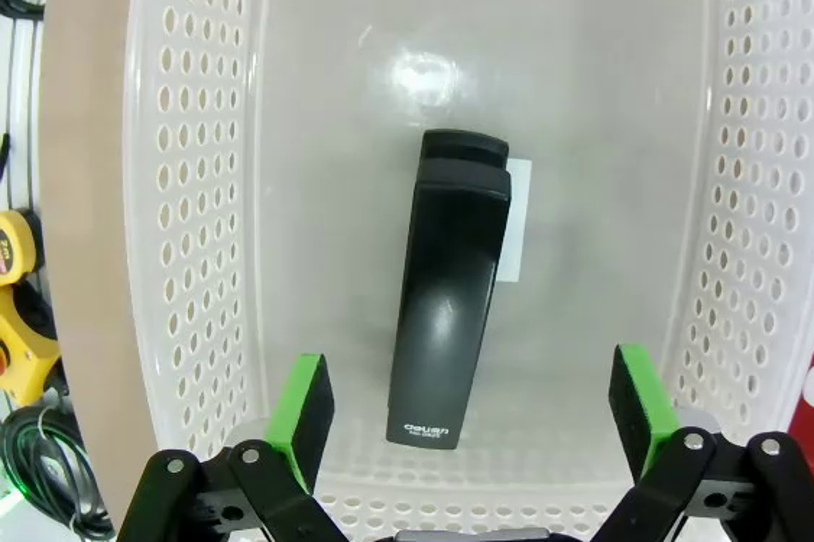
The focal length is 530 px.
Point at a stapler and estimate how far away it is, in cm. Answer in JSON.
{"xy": [446, 291], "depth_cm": 16.5}
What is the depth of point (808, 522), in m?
0.071
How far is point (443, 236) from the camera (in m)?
0.159
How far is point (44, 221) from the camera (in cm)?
20.7
